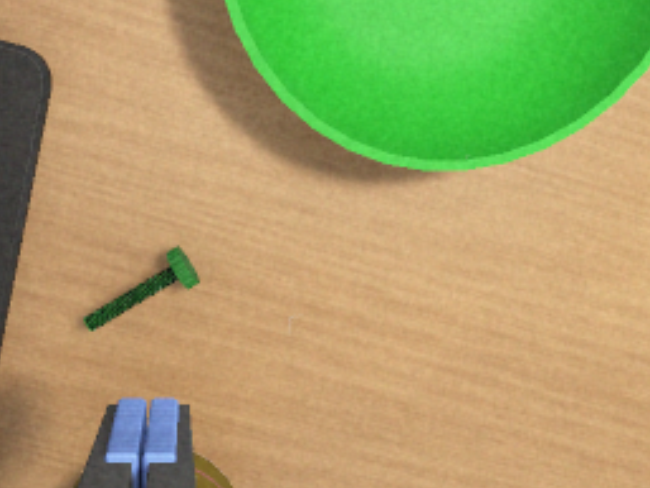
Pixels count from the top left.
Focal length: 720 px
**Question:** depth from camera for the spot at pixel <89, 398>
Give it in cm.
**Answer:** ~24.7 cm.

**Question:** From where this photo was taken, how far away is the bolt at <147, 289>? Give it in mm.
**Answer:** ~231 mm.

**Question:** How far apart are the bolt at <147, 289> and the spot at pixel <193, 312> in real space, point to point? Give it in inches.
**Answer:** ~0.8 in.

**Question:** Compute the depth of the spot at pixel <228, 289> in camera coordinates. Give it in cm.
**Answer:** ~24.6 cm.

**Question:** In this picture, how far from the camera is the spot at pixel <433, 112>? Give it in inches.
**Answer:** ~9.1 in.

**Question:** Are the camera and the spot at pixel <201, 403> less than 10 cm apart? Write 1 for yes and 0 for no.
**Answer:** 0

